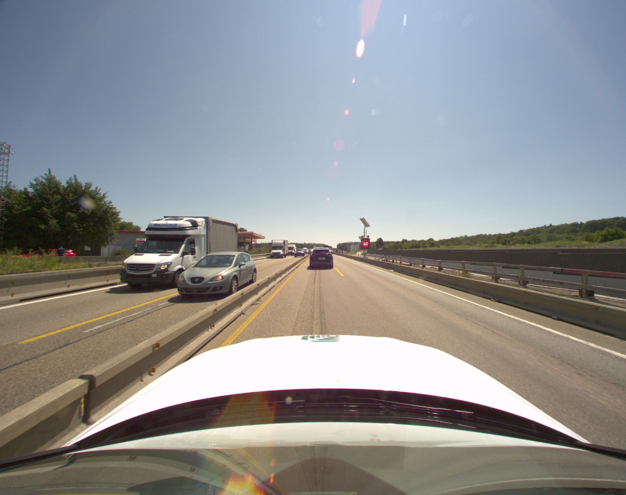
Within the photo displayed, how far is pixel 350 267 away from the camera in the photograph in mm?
18455

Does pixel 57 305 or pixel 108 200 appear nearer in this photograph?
pixel 57 305

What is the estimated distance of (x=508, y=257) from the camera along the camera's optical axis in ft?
148

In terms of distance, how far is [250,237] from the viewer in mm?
63778

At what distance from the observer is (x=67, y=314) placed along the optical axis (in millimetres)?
5658

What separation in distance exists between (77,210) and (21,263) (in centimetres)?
1264

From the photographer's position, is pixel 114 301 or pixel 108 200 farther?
pixel 108 200

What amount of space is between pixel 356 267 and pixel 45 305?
1546cm

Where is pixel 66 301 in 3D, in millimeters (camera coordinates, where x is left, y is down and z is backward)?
(7548, 1637, -7051)

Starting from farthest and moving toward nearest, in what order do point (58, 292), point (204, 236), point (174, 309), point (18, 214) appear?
point (18, 214) → point (204, 236) → point (58, 292) → point (174, 309)

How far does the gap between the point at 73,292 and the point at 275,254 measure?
102ft

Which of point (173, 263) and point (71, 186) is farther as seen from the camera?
point (71, 186)

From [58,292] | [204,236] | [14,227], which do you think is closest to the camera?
[58,292]

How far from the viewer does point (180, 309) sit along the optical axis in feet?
19.7

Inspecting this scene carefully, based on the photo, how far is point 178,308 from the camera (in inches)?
238

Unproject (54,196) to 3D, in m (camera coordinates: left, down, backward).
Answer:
(27.19, -5.09, -24.26)

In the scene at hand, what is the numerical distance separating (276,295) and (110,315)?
411 cm

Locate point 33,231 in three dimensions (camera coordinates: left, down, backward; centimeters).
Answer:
(2790, -145, -2300)

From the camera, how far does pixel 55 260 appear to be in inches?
686

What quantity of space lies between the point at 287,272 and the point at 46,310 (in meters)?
9.40

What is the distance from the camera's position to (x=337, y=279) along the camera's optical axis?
37.0 feet

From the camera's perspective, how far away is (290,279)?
1139 cm

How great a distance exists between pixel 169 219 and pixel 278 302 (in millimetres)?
8738
